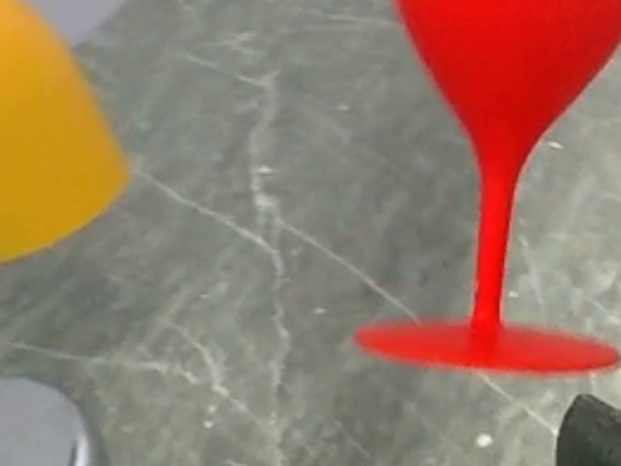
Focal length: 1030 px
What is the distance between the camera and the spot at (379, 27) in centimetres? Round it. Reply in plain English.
Approximately 79 centimetres.

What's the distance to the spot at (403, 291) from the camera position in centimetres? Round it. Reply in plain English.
Looks like 58 centimetres.

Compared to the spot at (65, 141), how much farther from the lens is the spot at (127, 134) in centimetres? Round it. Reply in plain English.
I'd say 38 centimetres.

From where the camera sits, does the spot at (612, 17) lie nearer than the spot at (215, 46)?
yes

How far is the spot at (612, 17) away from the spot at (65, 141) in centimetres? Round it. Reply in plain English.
Close to 20 centimetres.

